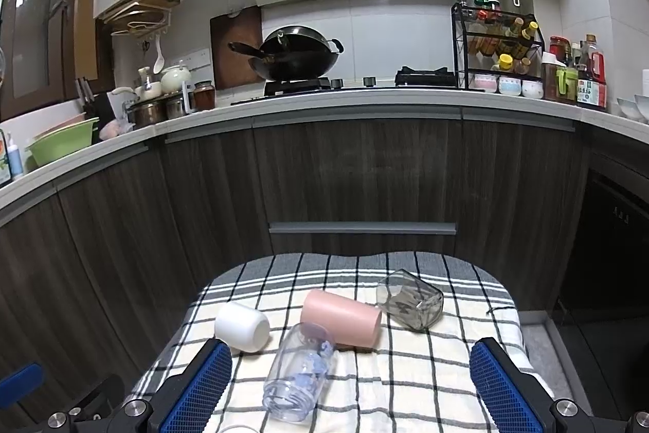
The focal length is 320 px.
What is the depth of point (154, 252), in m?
0.937
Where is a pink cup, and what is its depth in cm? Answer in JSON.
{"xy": [352, 322], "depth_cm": 42.9}
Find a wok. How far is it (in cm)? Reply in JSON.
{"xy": [275, 66], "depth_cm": 90.4}
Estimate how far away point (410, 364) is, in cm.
42.0
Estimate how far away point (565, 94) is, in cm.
76.6
